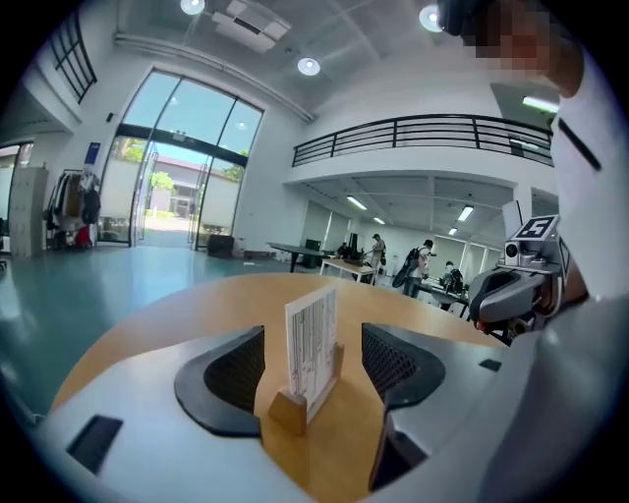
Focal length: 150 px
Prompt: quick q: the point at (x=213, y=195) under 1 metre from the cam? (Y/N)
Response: N

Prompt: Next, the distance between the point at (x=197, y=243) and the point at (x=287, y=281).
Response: 3.75 metres

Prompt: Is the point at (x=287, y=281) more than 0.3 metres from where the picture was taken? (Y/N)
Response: Y

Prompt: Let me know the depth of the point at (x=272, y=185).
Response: 3.81 metres

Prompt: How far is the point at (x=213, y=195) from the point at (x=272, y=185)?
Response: 1.57 metres

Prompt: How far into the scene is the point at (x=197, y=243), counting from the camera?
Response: 3.08 metres

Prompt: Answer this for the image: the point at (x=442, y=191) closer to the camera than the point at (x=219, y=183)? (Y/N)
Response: Y

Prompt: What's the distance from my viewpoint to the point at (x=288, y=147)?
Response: 3.72 metres

